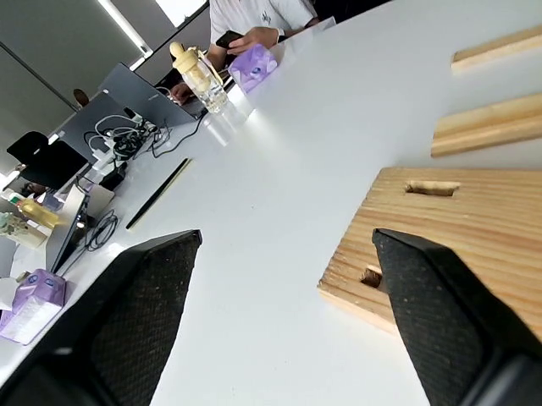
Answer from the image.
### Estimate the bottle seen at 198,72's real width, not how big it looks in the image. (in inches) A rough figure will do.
It measures about 3 inches.

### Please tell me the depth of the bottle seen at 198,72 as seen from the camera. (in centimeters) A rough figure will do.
Roughly 70 centimeters.

